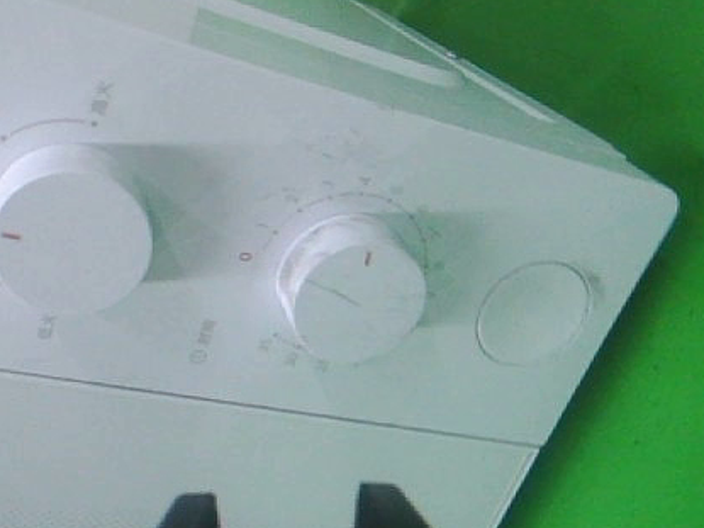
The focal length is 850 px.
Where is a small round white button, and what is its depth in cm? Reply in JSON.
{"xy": [533, 311], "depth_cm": 24.5}
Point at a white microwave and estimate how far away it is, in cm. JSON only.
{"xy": [116, 235], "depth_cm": 19.3}
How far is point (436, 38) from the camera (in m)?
0.434
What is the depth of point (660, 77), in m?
0.281
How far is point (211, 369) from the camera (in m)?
0.235
